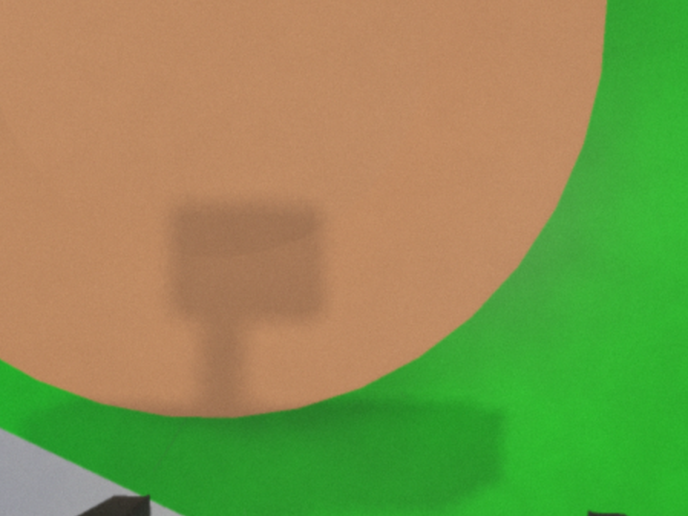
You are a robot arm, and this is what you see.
The camera is separated from the point at 518,392 by 0.18 meters.
The distance between the lens and the plate located at 227,138 is 0.17 meters.
From the point at 629,126 to the plate located at 227,138 it is 0.14 meters.
The photo places the point at 609,391 at a depth of 0.18 meters.
The Euclidean distance from the point at 609,391 to the point at 518,392 measures 0.03 meters.
Measured point to point, the point at 218,316 and the point at 432,224 are 0.08 meters apart.
The actual distance between the point at 298,297 and the point at 474,81 is close to 0.10 meters.
The point at 298,297 has a depth from the camera of 0.17 meters.
